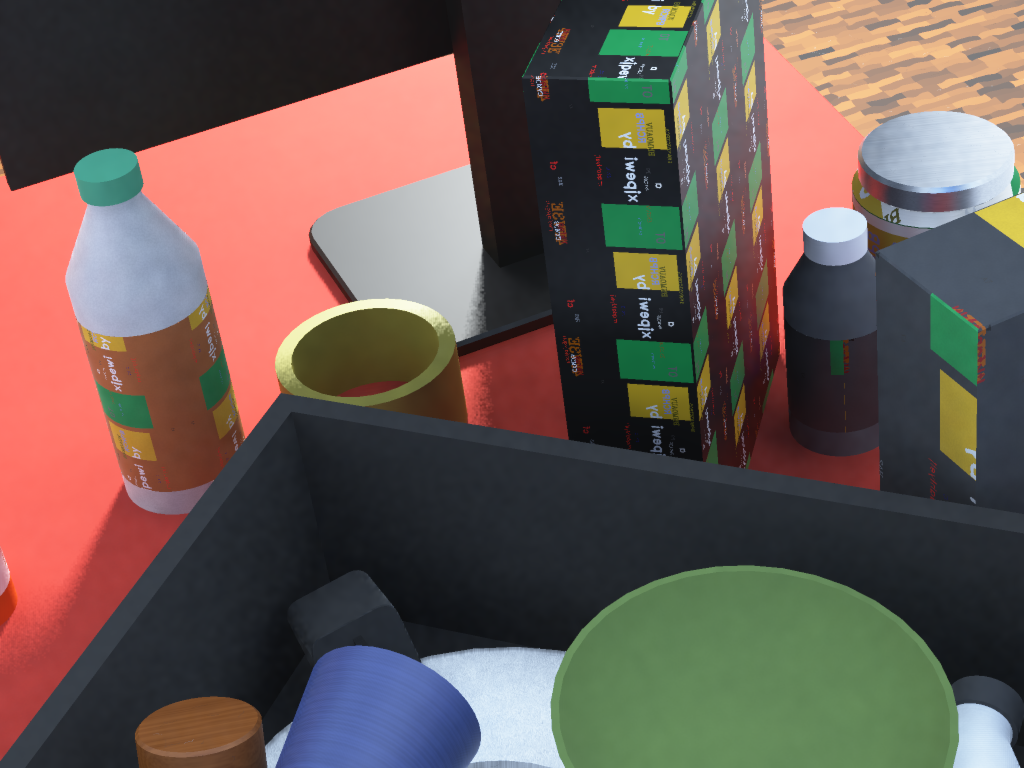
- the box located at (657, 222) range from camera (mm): 878
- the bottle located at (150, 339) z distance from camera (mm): 1025
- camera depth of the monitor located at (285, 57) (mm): 1121
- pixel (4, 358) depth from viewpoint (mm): 1219
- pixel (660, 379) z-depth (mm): 928
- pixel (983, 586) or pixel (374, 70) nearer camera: pixel (983, 586)
